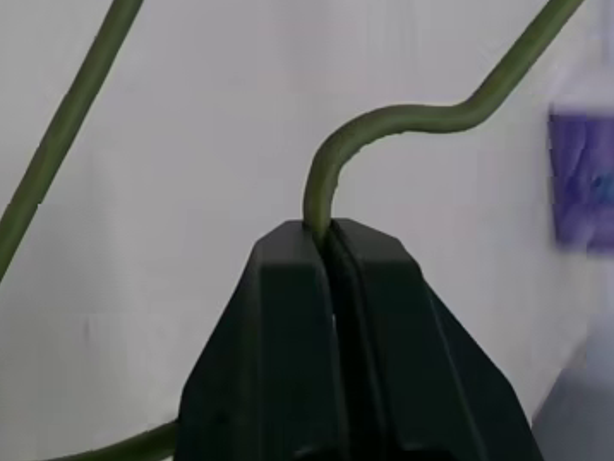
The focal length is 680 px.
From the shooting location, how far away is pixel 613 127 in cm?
47.8

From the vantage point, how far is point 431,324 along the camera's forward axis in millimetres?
71

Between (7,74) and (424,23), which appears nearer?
(7,74)

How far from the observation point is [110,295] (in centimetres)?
17.1

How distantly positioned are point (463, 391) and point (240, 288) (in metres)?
0.03

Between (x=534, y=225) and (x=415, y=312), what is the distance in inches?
18.06

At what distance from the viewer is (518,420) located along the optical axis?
67mm

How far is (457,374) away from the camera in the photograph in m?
0.07

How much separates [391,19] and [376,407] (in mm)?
249

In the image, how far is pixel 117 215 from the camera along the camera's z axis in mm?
169

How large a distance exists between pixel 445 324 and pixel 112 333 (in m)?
0.12

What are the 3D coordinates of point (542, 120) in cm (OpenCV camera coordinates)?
(16.8, -7.9, 48.9)

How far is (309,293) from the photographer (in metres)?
0.07

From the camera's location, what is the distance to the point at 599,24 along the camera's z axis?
59.1 cm

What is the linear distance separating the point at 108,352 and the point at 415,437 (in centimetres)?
12.6

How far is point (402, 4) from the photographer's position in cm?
29.4

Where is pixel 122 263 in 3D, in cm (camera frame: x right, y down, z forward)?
(-4.8, 0.8, 17.3)

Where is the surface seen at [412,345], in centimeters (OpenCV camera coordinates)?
(1.0, 1.1, 6.9)
